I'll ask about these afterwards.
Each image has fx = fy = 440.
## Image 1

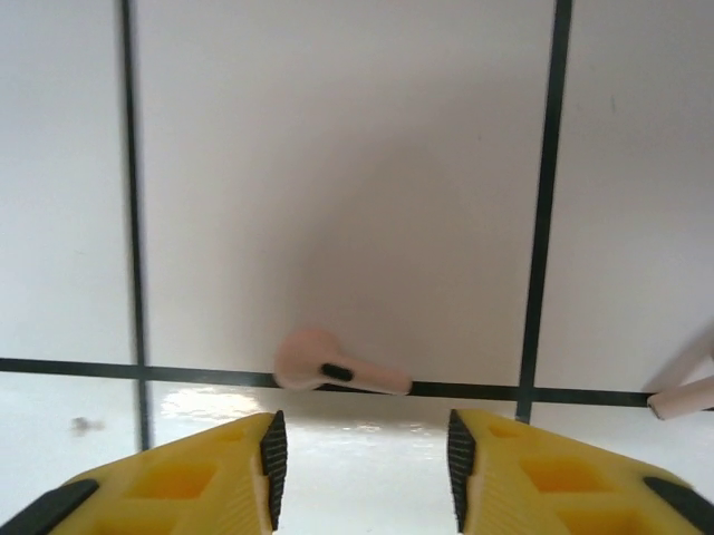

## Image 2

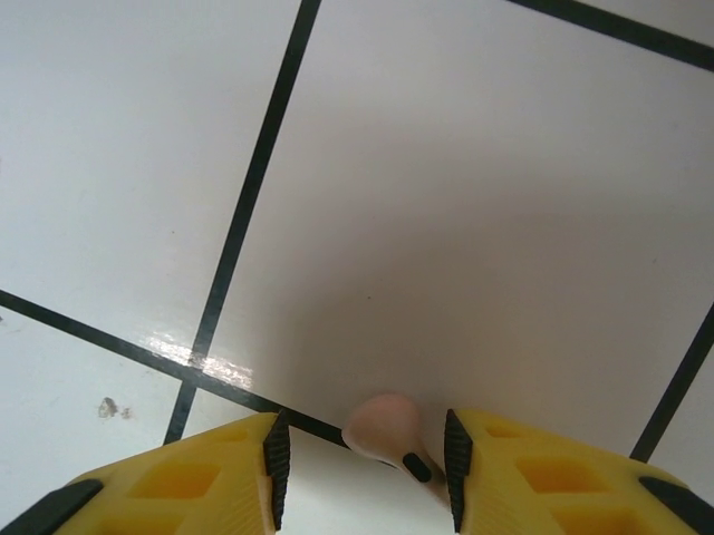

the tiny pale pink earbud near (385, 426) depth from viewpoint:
94 mm
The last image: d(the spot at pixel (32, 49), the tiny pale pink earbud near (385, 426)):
113 mm
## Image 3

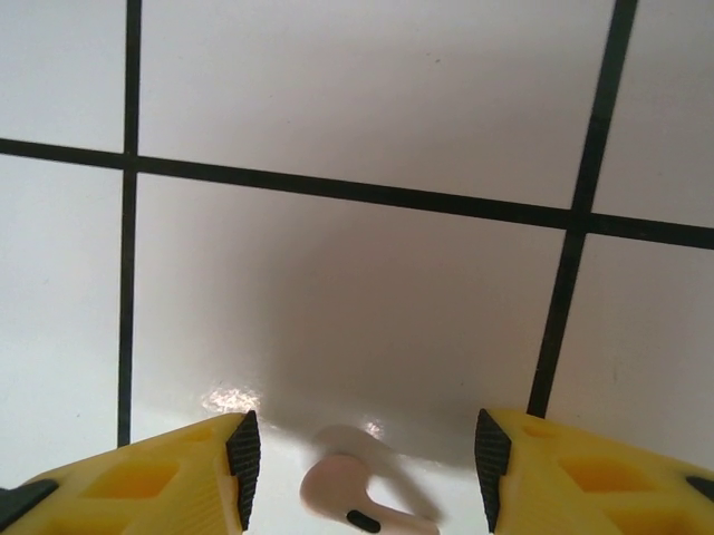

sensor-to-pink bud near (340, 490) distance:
103 mm
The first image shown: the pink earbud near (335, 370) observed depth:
111 mm
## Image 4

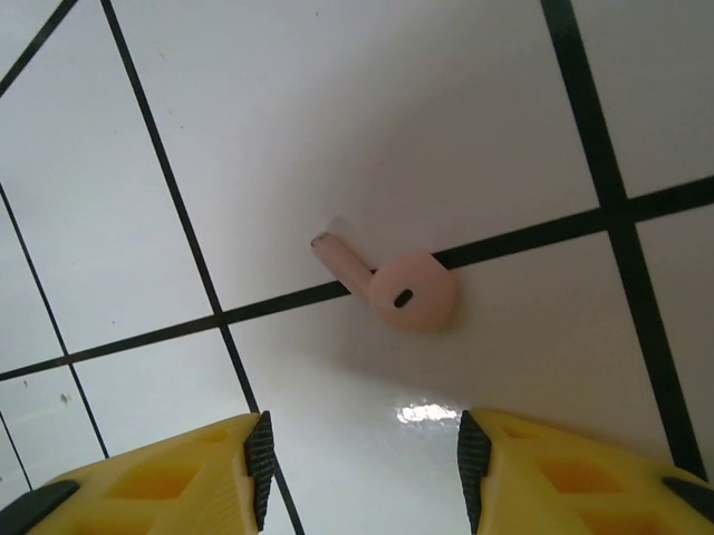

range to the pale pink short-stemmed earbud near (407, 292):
90 mm
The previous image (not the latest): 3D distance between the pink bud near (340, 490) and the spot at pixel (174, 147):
88 mm
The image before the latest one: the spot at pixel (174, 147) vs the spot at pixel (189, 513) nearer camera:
The spot at pixel (189, 513)
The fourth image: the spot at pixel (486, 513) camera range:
78 mm
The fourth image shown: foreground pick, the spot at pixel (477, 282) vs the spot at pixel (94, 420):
The spot at pixel (477, 282)
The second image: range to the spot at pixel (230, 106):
93 mm
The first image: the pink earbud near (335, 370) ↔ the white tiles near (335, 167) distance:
50 mm
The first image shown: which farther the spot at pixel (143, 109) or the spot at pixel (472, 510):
The spot at pixel (143, 109)
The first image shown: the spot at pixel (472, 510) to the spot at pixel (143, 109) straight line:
111 mm
